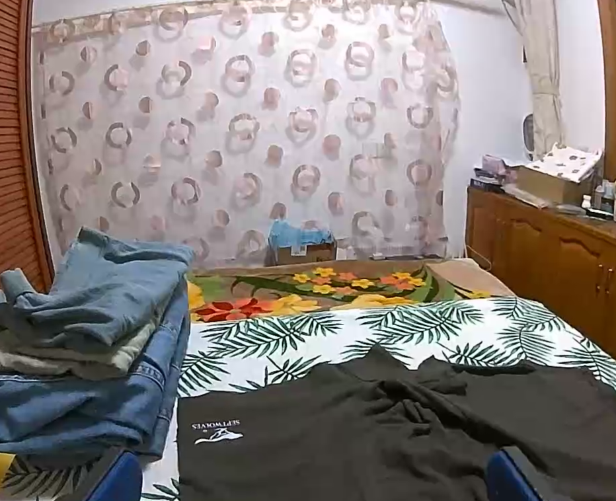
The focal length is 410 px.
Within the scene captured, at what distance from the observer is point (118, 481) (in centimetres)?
8.7

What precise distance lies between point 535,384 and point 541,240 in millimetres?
1574

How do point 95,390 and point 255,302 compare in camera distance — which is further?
point 255,302

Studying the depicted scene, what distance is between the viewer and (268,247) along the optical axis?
218.7 centimetres

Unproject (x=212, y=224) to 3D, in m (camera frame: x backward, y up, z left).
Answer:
(-2.145, 0.147, 0.493)

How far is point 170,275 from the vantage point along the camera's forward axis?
39.3 cm

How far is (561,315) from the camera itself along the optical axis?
1546 mm

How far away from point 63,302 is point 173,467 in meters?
0.161

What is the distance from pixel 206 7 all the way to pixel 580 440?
2.266 m

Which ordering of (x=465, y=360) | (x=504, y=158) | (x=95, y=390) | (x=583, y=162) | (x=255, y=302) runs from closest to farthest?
(x=95, y=390) → (x=465, y=360) → (x=255, y=302) → (x=583, y=162) → (x=504, y=158)

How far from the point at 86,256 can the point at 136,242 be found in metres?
0.064

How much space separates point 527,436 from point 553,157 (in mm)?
1988

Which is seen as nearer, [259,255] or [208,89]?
[208,89]

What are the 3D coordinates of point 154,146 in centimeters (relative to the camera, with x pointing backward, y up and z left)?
(-199.7, 56.1, 77.3)

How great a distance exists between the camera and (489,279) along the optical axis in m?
1.467

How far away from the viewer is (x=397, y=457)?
0.283 meters

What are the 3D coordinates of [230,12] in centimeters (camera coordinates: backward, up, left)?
(-188.3, 125.7, 39.0)

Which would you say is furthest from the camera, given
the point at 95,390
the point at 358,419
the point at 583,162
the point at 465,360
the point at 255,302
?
the point at 583,162

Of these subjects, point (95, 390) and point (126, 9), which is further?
point (126, 9)

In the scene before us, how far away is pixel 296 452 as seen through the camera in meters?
0.296

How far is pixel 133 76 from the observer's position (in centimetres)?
188.6

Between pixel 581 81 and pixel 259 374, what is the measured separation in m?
2.240

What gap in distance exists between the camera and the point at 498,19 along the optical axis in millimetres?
2061
